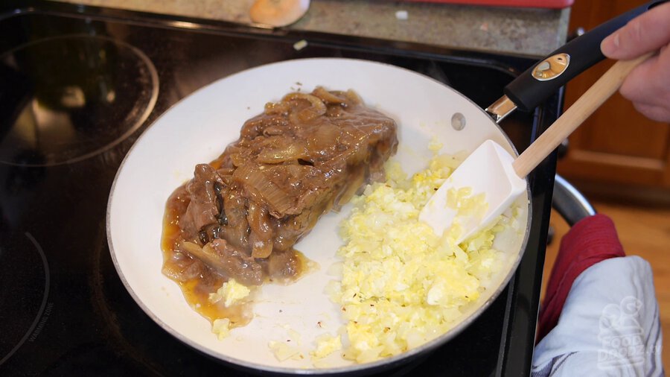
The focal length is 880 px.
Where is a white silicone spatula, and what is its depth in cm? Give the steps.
Location: (511, 170)
Endpoints: (432, 228), (649, 54)
Apparent span = √((649 - 432)² + (228 - 54)²) = 278 px
Real span ≈ 18.2 cm
Depth = focal length × real span / apparent span = 880 × 18.2 / 278 = 57.6 cm
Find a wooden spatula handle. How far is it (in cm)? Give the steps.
Location: (575, 115)
Endpoints: (517, 172), (652, 53)
Apparent span = √((652 - 517)² + (172 - 53)²) = 180 px
Real span ≈ 11.3 cm
Depth = focal length × real span / apparent span = 880 × 11.3 / 180 = 55.2 cm
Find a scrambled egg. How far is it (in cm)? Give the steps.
Location: (406, 265)
Endpoints: (375, 359), (436, 146)
Apparent span = √((436 - 375)² + (359 - 146)²) = 222 px
Real span ≈ 14.6 cm
Depth = focal length × real span / apparent span = 880 × 14.6 / 222 = 57.9 cm
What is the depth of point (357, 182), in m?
0.642
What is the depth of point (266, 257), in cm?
60.3
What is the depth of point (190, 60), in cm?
75.4
